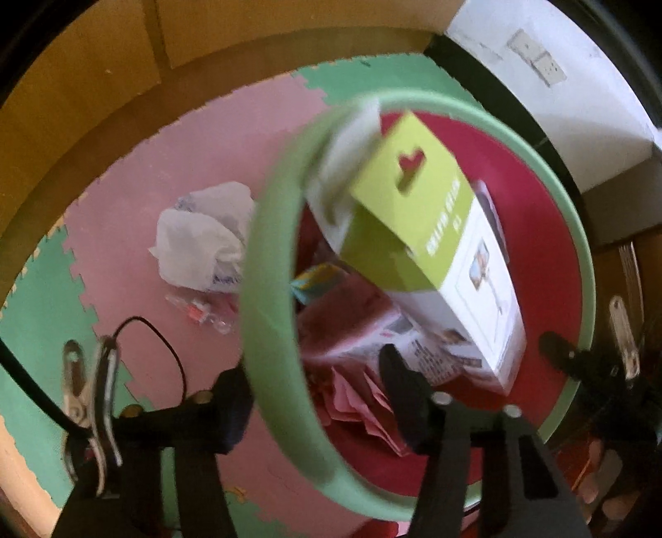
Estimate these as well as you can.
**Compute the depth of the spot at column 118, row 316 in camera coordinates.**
267 millimetres

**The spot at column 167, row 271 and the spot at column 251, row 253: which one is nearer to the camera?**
the spot at column 251, row 253

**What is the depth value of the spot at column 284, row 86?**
385 millimetres

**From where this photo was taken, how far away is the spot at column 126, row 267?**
280 millimetres

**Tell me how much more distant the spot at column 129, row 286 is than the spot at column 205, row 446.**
225 millimetres

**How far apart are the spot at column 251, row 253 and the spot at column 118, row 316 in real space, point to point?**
333 millimetres

